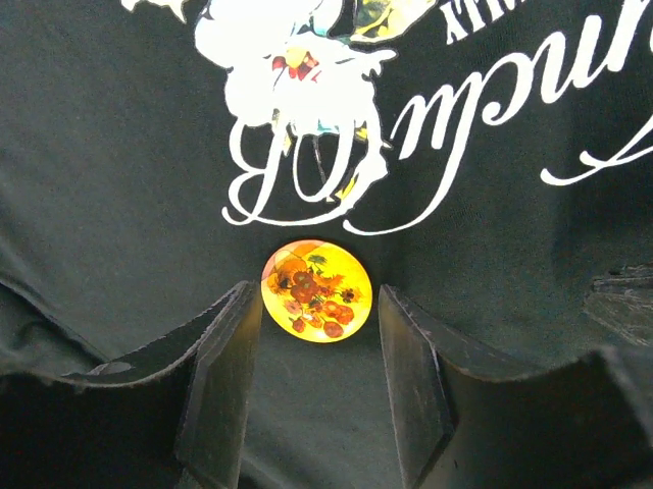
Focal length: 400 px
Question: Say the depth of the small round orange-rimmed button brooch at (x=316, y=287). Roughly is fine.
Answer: 150 mm.

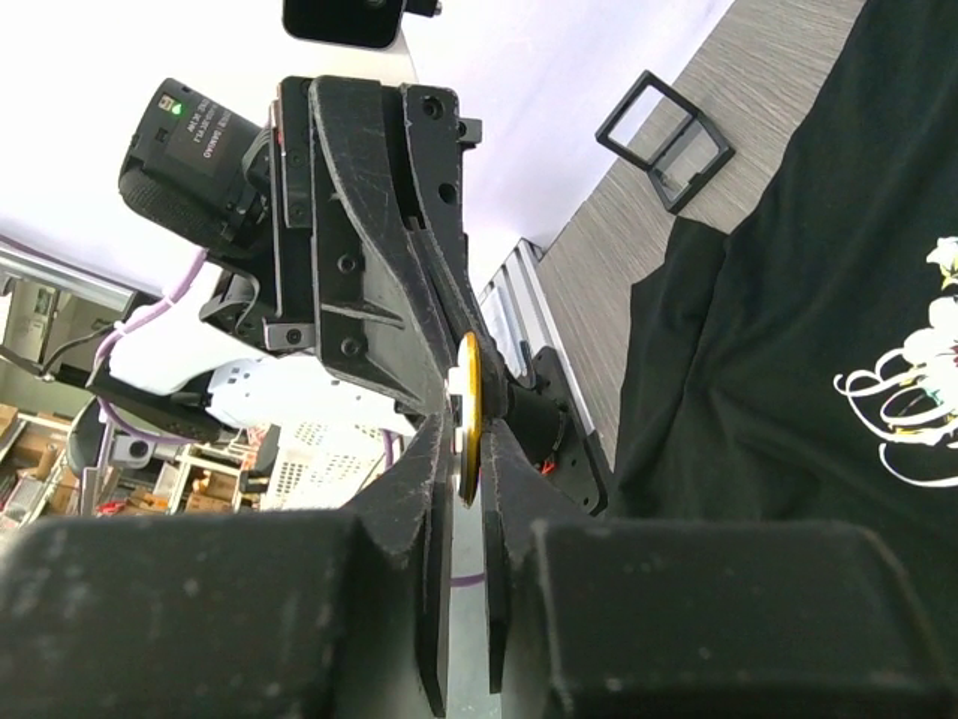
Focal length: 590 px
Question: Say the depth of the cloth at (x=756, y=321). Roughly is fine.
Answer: 378 mm.

